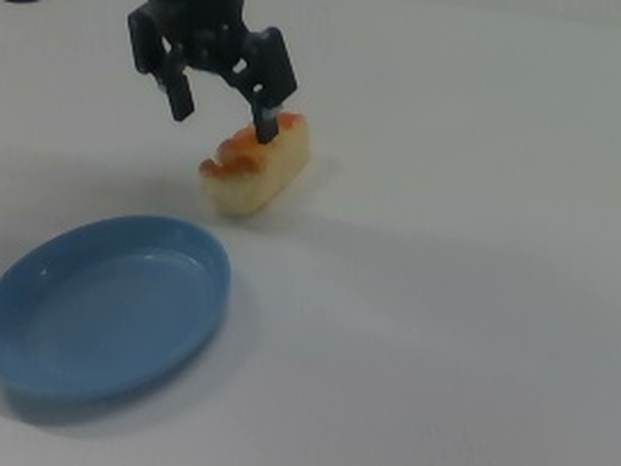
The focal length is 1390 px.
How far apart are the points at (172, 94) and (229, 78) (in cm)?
8.5
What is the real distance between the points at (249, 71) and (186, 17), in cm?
7.5
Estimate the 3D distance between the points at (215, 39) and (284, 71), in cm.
6.0
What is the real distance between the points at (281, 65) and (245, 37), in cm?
3.6
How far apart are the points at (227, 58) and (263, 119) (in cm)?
6.1
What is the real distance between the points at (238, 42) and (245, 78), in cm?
3.3
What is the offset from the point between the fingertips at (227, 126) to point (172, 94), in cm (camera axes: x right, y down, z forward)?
-4.6, -2.7, 0.0
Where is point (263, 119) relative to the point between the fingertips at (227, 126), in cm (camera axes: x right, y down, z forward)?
3.6, -0.7, -4.1
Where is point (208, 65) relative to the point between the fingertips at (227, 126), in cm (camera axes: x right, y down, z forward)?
-0.8, -5.2, -4.8
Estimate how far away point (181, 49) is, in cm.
111.4
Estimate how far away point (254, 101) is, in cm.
111.1
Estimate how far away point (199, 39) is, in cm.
110.9
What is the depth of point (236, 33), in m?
1.098
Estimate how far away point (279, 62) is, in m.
1.096
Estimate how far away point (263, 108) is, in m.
1.119
